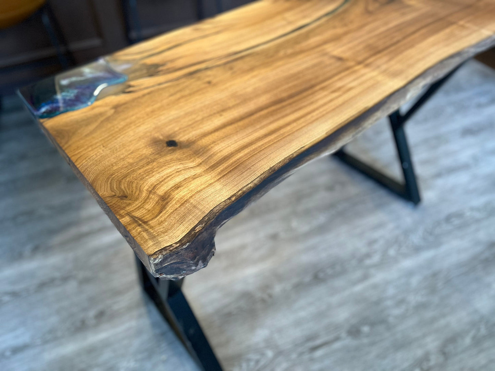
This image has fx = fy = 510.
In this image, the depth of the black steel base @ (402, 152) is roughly 1.8 m.
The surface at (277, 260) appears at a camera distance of 1.7 m.
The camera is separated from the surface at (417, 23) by 1.5 m.
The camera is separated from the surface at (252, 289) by 1.6 m.
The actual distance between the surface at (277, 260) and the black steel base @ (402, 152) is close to 0.6 m.
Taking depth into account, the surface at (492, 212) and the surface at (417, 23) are 0.8 m apart.
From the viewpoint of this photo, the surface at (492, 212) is 1.8 m away.
